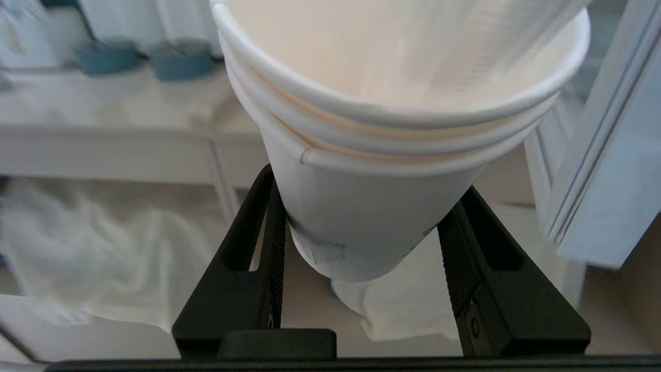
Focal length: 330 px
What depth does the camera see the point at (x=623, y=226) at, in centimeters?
Looks like 20.9 cm.
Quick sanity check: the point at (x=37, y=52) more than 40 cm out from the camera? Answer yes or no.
Yes.
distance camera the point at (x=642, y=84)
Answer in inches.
6.5 in or so.
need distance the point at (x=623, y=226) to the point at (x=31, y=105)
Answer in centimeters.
Estimated: 79.4 cm.
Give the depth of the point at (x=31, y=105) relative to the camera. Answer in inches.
It's roughly 22.4 in from the lens.
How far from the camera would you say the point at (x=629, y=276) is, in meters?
The point at (x=629, y=276) sits about 0.757 m away.
